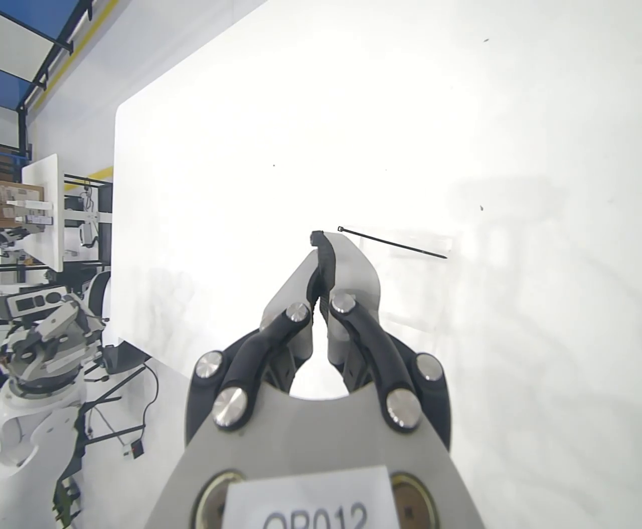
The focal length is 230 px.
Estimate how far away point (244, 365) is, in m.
0.066
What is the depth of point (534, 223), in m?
0.169
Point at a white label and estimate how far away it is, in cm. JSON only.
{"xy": [357, 498], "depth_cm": 4.4}
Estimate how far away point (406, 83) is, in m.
0.212
